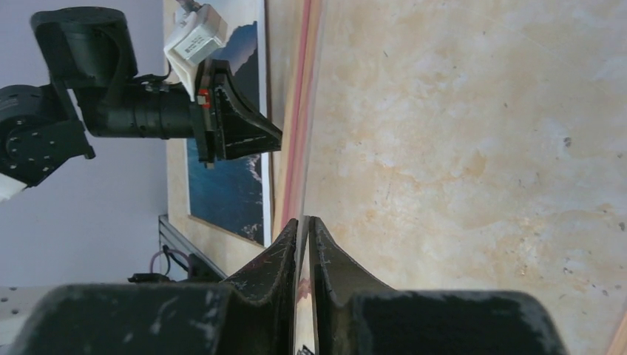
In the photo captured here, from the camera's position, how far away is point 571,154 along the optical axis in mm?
197

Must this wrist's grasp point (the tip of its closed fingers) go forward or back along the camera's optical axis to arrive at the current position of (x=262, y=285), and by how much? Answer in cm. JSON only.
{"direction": "back", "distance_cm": 7.5}

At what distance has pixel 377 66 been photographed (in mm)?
295

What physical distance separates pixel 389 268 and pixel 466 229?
88mm

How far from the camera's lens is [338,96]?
335mm

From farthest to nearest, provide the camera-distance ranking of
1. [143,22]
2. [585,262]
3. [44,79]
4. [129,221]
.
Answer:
[129,221] → [143,22] → [44,79] → [585,262]

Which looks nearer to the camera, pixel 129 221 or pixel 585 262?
pixel 585 262

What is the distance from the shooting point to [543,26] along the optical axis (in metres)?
0.20

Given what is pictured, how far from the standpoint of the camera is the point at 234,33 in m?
0.47

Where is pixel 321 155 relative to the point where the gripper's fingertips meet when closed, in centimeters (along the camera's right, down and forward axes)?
(1.2, -4.8, 21.4)

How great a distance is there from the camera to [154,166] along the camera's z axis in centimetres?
77.5

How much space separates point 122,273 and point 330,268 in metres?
0.87

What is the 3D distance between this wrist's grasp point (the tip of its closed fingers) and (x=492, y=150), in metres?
0.16

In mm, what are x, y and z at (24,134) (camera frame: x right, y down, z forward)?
(-244, -38, 267)

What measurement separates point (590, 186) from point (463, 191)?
0.08 metres

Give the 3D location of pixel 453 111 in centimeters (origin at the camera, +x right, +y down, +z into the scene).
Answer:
(10.9, -5.3, 24.8)

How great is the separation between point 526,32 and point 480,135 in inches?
2.85

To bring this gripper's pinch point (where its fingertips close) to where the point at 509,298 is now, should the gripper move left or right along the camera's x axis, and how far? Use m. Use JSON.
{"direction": "right", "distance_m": 0.024}

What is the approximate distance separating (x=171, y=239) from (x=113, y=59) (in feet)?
1.86

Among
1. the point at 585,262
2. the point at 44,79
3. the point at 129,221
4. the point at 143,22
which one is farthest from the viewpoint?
the point at 129,221

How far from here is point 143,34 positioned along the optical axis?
689 mm

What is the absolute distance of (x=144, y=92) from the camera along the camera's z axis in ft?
1.00

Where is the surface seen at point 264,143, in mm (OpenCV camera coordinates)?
(-57, -41, 370)

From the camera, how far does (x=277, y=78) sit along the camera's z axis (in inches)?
15.99

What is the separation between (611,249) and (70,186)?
0.85 m

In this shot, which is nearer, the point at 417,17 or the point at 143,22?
the point at 417,17
